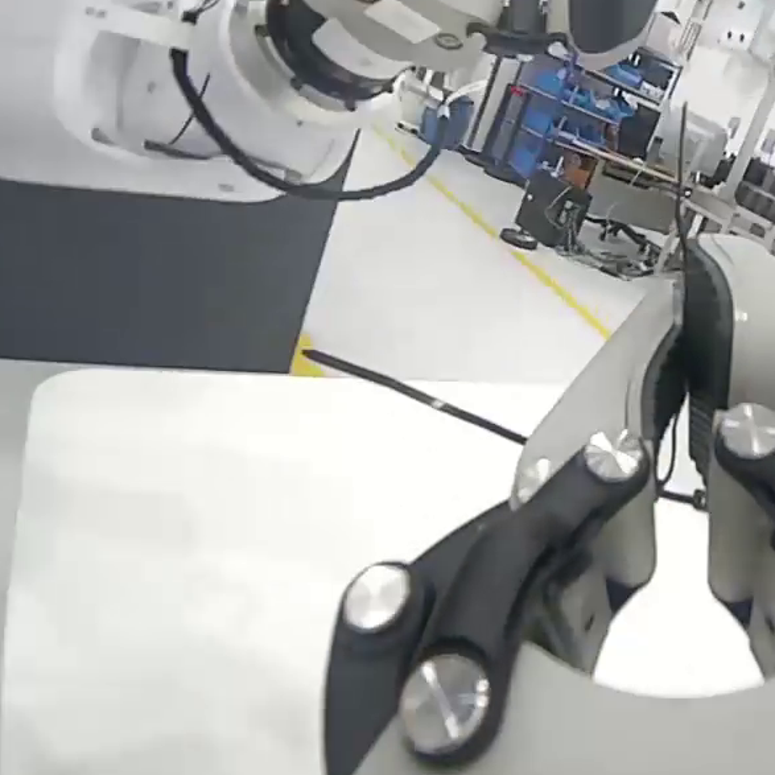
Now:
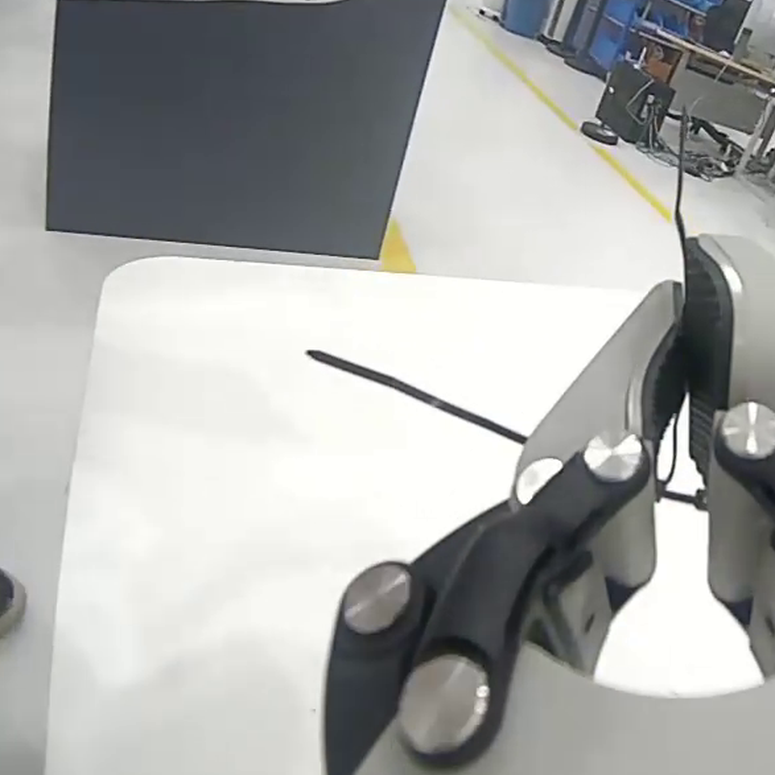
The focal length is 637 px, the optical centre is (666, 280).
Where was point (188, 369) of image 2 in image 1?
[114, 472]
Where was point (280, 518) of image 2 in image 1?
[199, 602]
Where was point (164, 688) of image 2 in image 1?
[96, 747]
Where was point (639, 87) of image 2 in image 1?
[557, 194]
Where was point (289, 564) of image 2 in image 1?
[207, 642]
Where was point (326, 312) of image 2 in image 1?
[247, 418]
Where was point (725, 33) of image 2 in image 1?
[638, 141]
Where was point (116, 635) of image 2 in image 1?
[53, 704]
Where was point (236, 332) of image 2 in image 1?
[160, 438]
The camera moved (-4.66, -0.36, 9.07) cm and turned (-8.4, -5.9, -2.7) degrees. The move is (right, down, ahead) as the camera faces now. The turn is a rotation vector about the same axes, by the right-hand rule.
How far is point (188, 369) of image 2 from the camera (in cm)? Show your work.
Match in image 1: (114, 472)
Lens distortion: too large to triangulate
Estimated depth ≈ 43.1 cm
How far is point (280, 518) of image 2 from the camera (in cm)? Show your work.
Match in image 1: (199, 602)
Lens distortion: too large to triangulate
Estimated depth ≈ 37.1 cm
